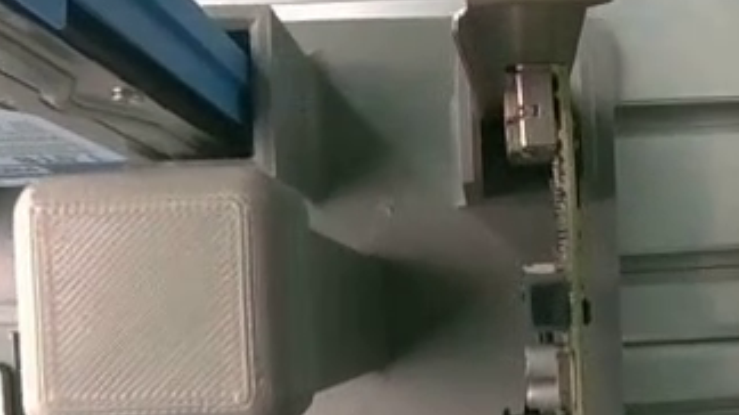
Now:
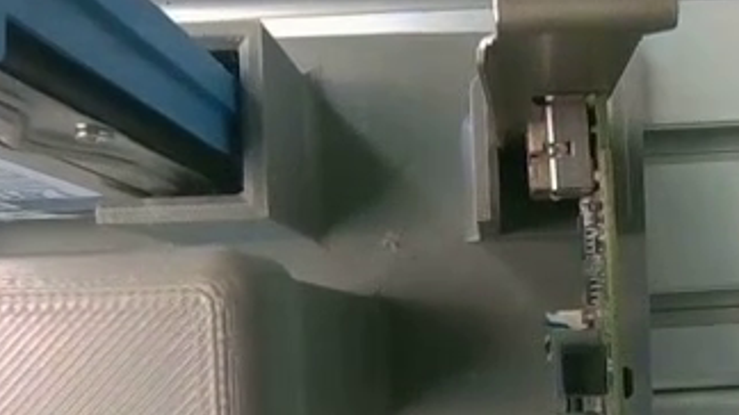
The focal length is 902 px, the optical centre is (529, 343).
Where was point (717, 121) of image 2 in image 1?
[682, 98]
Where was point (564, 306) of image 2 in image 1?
[538, 260]
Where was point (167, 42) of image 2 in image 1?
[191, 21]
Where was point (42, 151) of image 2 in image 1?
[82, 113]
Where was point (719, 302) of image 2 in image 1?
[684, 263]
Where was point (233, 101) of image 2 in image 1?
[245, 75]
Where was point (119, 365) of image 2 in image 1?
[169, 256]
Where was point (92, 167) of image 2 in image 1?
[123, 130]
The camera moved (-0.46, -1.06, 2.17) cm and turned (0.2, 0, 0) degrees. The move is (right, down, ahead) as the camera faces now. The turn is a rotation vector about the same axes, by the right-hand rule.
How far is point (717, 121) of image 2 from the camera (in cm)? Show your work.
Match in image 1: (682, 98)
Lens distortion: small
With the camera's turn undone = (682, 98) rotated by (-0.2, 0, 0) degrees = (682, 101)
Disparity in x = 682 - 717 = -35 px
Pixels from centre = 682 - 529 = 153 px
Depth = (focal length * move right - pixels from centre * move ahead) / disparity = (902 * (-0.46) - 153 * 2.17) / (-35) = (-414.92 - 332.01) / (-35) = -746.93 / (-35) = 21.3 cm
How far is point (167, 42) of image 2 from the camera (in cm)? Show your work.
Match in image 1: (191, 21)
Lens distortion: small
With the camera's turn undone = (191, 21) rotated by (-0.2, 0, 0) degrees = (191, 25)
Disparity in x = 191 - 167 = 24 px
Pixels from centre = 191 - 529 = -338 px
Depth = (focal length * move right - pixels from centre * move ahead) / disparity = (902 * (-0.46) - (-338) * 2.17) / 24 = (-414.92 - (-733.46)) / 24 = 318.54 / 24 = 13.3 cm
